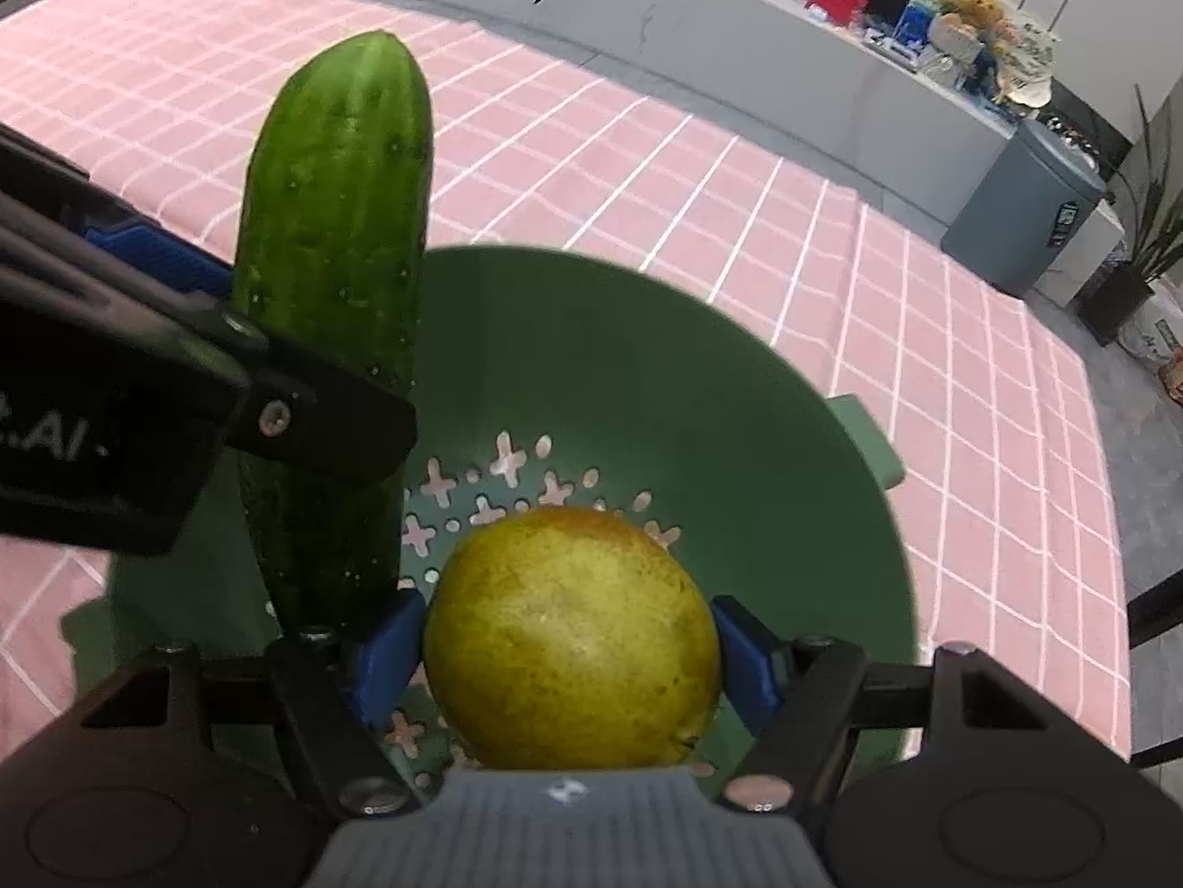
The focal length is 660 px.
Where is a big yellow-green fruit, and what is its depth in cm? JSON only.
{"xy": [570, 636], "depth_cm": 10.6}
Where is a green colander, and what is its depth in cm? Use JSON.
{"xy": [570, 379], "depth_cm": 22.2}
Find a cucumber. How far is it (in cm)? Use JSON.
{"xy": [332, 237], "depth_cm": 9.9}
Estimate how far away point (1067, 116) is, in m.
1.184
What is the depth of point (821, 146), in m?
1.387
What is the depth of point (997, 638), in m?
0.250
